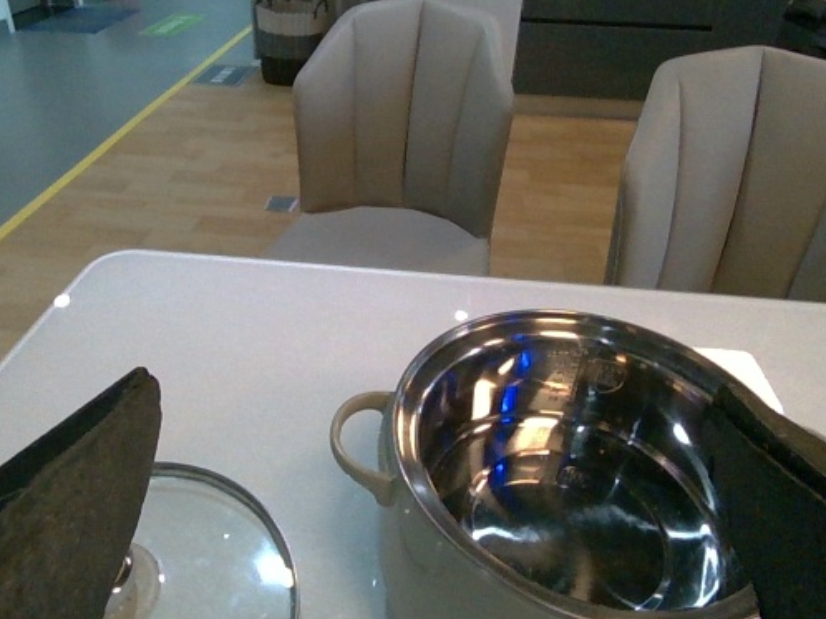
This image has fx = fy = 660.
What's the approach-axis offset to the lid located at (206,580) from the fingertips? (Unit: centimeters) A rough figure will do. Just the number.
20
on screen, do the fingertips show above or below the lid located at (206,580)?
above
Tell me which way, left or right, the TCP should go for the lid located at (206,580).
left
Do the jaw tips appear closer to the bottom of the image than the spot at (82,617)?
no
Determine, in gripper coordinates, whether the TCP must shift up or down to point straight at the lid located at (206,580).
down
